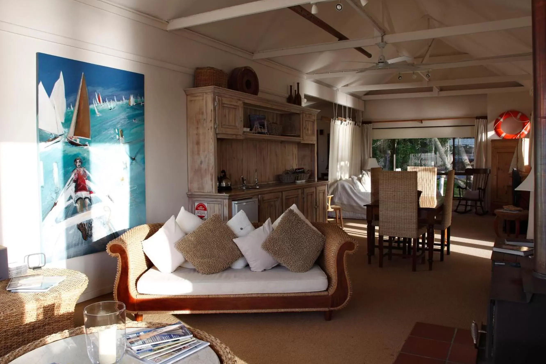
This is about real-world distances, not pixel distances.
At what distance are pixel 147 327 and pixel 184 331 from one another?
240 mm

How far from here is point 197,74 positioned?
5.01 meters

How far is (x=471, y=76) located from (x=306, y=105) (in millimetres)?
3886

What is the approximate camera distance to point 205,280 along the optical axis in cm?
350

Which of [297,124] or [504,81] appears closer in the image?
[297,124]

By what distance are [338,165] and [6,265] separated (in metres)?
7.23

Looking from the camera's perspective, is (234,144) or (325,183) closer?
(234,144)

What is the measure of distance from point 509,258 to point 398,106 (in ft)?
28.4

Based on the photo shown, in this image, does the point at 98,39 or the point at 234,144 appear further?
the point at 234,144

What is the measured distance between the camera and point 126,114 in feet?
14.0

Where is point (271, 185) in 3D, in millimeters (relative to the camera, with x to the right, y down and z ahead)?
(-17, 45, 6372)

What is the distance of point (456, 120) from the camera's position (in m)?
10.6

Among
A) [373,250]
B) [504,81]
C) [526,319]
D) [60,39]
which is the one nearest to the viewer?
[526,319]

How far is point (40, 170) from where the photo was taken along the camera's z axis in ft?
11.6

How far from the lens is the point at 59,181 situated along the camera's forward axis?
3677mm

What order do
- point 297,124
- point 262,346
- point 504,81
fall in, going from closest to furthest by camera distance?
point 262,346, point 297,124, point 504,81

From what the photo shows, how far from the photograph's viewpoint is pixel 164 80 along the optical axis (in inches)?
185

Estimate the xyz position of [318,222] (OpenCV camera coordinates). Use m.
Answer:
(0.42, 0.38, 4.08)

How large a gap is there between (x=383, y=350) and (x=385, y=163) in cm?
902

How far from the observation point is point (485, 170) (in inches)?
376

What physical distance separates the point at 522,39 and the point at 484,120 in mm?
4574

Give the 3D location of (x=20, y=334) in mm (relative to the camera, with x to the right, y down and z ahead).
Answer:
(-1546, 936, 2693)

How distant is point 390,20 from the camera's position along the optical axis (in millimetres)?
6667
